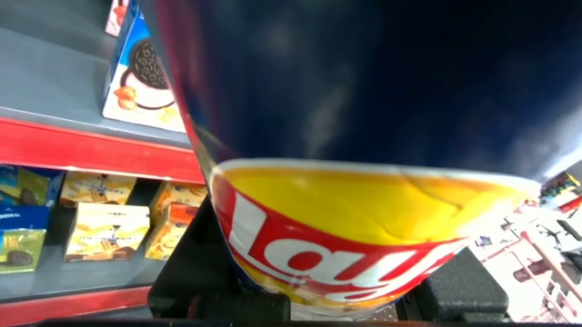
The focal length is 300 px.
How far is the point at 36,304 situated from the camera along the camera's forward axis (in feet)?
1.62

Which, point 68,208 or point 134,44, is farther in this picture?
point 68,208

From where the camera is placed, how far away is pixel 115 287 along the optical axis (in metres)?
0.56

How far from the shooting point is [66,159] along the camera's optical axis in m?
0.28

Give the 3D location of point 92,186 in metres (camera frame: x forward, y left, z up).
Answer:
(0.569, 0.376, -0.048)

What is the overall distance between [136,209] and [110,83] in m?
0.32

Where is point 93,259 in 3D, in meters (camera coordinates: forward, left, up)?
(0.563, 0.371, -0.185)

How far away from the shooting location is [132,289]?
0.58 meters

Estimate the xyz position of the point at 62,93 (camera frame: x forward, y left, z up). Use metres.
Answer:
(0.292, 0.222, 0.067)

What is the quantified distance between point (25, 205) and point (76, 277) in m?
0.17

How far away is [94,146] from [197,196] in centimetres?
33.7

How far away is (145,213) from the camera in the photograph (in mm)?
545

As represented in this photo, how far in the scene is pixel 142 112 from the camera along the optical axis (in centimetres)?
31.1

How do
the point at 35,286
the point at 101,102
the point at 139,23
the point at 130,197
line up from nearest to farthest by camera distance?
the point at 139,23, the point at 101,102, the point at 35,286, the point at 130,197

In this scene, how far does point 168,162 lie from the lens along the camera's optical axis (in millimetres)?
335

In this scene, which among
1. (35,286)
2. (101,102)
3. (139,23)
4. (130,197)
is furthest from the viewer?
(130,197)

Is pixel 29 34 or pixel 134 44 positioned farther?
pixel 29 34

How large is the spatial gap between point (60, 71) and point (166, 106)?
11.2 centimetres

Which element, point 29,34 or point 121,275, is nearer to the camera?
point 29,34

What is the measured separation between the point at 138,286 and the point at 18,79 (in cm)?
45.4

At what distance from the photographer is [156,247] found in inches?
23.74

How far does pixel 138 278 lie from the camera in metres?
0.60

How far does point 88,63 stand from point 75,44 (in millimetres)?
33
